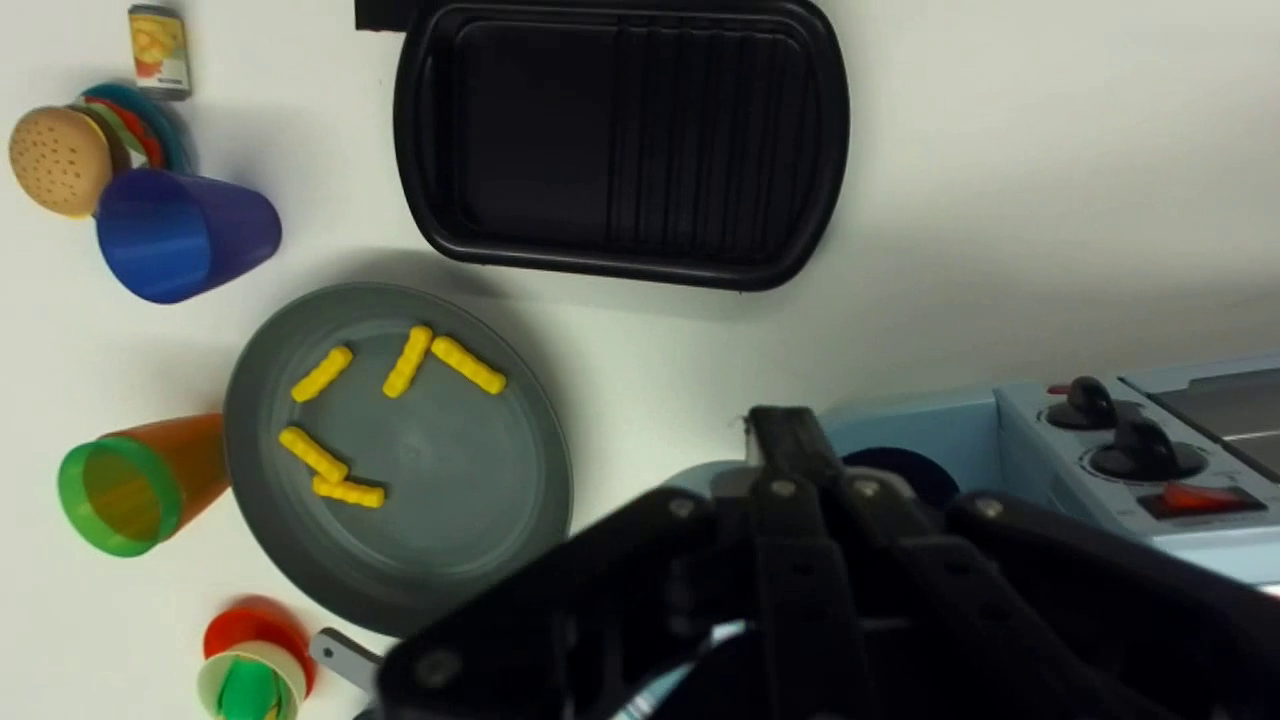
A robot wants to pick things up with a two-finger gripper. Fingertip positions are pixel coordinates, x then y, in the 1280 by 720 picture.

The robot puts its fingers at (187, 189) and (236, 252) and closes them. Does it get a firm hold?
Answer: No

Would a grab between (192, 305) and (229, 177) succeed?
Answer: Yes

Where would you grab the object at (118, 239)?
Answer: [[175, 159], [211, 303]]

